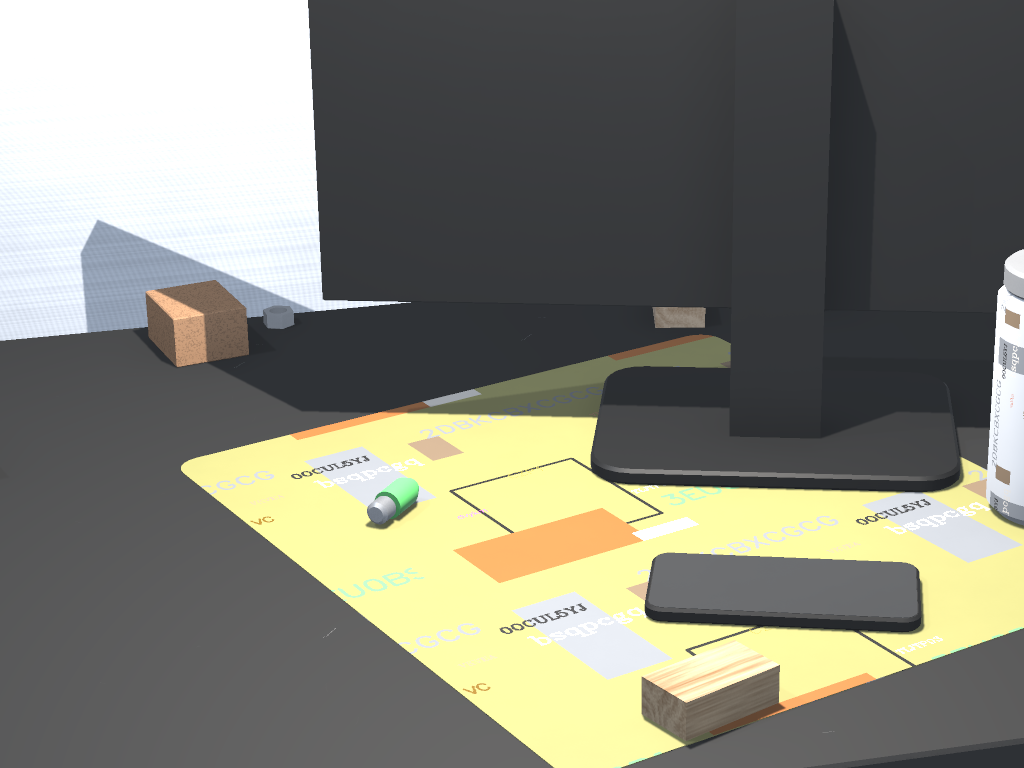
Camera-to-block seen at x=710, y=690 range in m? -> Roughly 1.19 m.
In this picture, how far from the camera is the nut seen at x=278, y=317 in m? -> Roughly 1.72 m from the viewpoint.
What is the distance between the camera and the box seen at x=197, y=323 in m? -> Somewhere near 1.65 m.
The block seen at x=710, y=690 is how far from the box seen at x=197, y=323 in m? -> Around 0.58 m.
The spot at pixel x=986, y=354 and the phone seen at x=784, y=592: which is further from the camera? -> I think the spot at pixel x=986, y=354.
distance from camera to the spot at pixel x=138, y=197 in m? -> Roughly 1.77 m.
